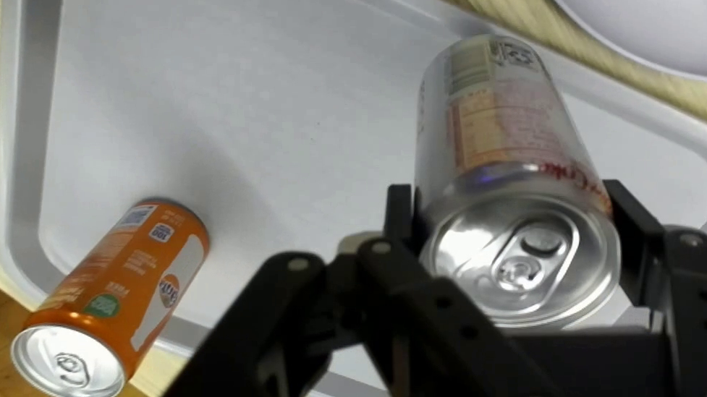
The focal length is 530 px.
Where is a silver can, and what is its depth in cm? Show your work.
Pixel: (513, 203)
Edges: (416, 191), (598, 175)
Size in the image = √((598 − 416)² + (191 − 175)²) = 183 px
Physical size ≈ 5.0 cm
Distance from the camera = focal length × physical size ÷ size in the image = 530 × 5.0 ÷ 183 = 14.5 cm
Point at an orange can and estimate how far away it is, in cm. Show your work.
Pixel: (85, 339)
Edges: (73, 269), (158, 332)
Size in the image = √((158 − 73)² + (332 − 269)²) = 106 px
Physical size ≈ 5.3 cm
Distance from the camera = focal length × physical size ÷ size in the image = 530 × 5.3 ÷ 106 = 26.5 cm
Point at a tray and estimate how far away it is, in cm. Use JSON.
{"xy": [210, 43], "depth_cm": 28.2}
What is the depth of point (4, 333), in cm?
152.9
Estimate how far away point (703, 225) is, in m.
0.309
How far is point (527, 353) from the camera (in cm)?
9.2
